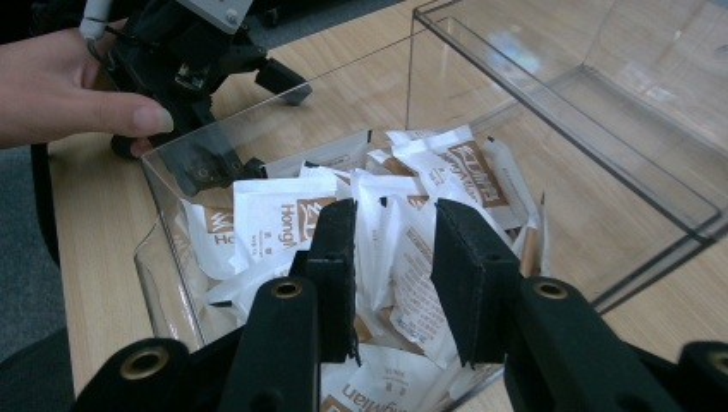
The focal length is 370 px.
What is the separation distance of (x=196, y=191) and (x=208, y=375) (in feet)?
0.504

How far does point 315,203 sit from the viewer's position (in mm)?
181

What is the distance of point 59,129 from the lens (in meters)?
0.201

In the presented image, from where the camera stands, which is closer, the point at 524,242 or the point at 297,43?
the point at 524,242

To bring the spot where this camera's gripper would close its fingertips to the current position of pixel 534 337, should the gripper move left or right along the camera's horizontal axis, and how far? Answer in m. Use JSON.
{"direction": "right", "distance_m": 0.020}

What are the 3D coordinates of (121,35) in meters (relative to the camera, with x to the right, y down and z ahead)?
(-0.129, -0.090, 0.196)

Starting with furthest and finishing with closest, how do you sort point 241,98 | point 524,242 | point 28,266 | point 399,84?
point 28,266 → point 241,98 → point 399,84 → point 524,242

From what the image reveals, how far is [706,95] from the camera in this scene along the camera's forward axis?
25.7 cm

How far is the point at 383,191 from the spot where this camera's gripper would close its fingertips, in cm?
7.1

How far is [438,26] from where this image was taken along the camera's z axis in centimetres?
17.9

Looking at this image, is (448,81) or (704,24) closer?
(448,81)

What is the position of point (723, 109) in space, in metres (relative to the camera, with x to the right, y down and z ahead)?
(0.245, -0.066, 0.252)

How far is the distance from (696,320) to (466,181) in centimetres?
15.0

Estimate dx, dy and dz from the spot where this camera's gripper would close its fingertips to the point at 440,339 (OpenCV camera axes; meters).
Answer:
(0.021, 0.045, 0.032)

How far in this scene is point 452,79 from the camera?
0.186 metres

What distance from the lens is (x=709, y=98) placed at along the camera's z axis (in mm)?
256

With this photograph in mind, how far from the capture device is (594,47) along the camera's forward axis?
309mm

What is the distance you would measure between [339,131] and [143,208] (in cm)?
16.0

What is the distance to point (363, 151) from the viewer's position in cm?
22.7

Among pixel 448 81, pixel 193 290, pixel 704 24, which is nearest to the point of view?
pixel 193 290

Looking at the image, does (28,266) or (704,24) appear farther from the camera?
(28,266)

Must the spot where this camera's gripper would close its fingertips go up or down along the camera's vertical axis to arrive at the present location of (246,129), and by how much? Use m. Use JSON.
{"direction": "up", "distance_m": 0.044}

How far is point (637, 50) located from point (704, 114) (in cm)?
6.6

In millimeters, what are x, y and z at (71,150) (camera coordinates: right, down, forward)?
(-239, -45, 303)

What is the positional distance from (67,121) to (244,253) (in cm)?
12.7

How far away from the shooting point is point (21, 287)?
933 mm

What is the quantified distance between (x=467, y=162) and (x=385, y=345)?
108mm
